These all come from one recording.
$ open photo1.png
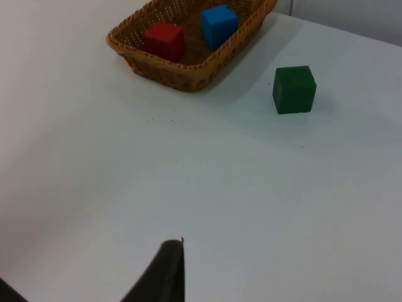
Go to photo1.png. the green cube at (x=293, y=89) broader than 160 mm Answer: No.
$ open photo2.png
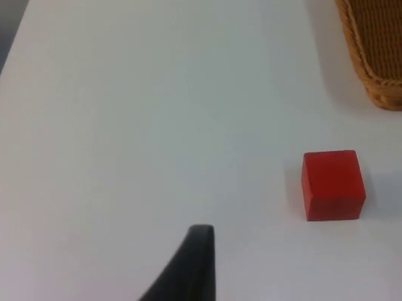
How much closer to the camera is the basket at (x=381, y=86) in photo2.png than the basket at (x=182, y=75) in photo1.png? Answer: 119 mm.
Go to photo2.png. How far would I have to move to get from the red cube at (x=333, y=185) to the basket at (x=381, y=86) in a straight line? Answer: Approximately 120 mm.
